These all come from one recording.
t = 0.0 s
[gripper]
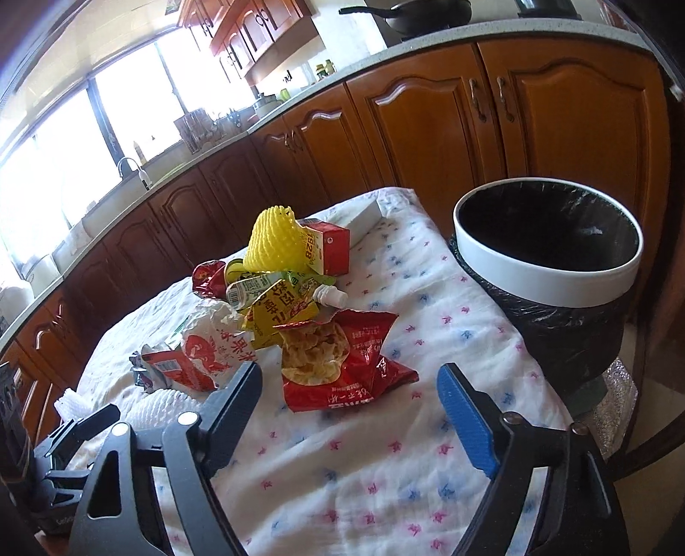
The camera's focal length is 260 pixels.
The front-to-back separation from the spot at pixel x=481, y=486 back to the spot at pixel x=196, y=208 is 118.5 centimetres.
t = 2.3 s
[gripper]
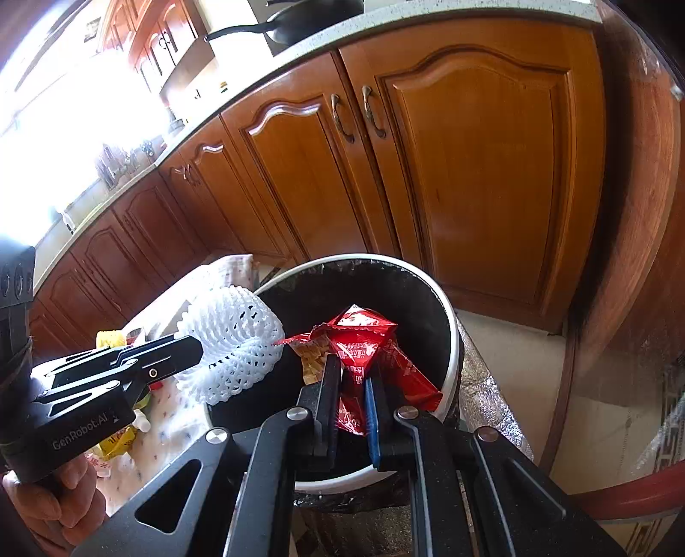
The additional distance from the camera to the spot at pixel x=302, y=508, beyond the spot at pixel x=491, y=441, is 6.5 centimetres.
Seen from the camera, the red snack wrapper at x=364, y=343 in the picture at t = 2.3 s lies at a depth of 11.3 centimetres.
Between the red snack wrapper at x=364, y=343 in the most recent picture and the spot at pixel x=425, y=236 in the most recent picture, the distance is 53.4 centimetres.
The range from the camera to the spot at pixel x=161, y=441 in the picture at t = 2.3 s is 18.6 centimetres.
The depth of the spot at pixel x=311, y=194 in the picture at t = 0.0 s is 128.7 centimetres.
